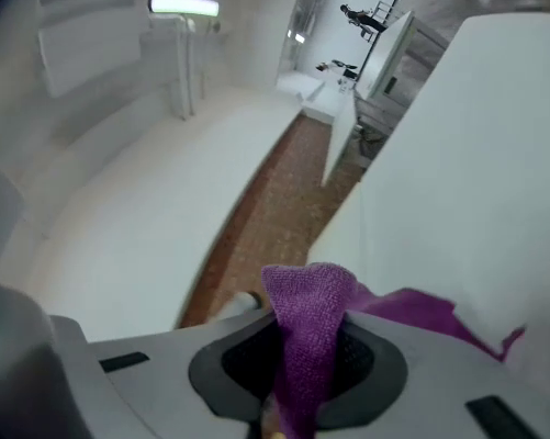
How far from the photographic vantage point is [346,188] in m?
1.923

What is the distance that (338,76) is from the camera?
426.8 centimetres

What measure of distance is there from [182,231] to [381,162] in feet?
4.294

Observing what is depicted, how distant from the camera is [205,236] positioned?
1.214m

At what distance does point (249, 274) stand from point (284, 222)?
566 mm

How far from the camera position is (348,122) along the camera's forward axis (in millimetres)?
1023

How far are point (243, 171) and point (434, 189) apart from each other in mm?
1602

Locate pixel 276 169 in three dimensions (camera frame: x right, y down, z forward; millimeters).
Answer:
(6, -581, 1903)

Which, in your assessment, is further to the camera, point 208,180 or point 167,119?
point 167,119

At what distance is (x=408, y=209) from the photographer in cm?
25.7

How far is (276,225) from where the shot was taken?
1.477 meters

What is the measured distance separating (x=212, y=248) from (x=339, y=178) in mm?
1694

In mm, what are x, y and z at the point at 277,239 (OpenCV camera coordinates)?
(17, 172, 1397)

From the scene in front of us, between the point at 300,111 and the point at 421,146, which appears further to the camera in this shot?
the point at 300,111

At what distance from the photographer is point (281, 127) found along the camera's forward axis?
2253 mm

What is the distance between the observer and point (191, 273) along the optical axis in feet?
3.467

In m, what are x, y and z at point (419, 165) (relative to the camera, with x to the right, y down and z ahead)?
(0.282, -0.113, 0.248)

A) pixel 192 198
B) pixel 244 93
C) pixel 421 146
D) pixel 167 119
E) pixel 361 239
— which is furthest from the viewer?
pixel 244 93

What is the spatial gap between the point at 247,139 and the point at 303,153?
30.50 inches

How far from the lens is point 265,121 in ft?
7.495

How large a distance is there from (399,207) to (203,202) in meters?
1.388

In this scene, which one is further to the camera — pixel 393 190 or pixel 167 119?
pixel 167 119

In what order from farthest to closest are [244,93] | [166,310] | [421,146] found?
[244,93], [166,310], [421,146]
